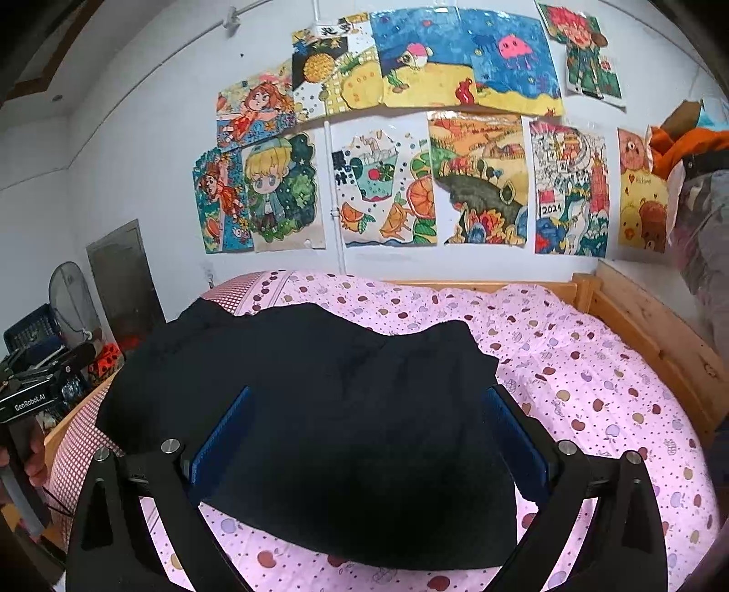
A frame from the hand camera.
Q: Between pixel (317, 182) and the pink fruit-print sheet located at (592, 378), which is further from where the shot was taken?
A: That's pixel (317, 182).
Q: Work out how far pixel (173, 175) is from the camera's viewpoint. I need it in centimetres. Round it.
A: Its depth is about 81 centimetres.
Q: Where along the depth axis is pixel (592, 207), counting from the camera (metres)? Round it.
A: 0.56 metres.
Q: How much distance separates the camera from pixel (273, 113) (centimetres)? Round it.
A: Depth: 65 centimetres.
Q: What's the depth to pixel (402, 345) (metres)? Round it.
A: Approximately 0.36 metres.
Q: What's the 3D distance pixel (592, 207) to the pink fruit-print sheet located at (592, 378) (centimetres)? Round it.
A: The distance is about 56 centimetres.
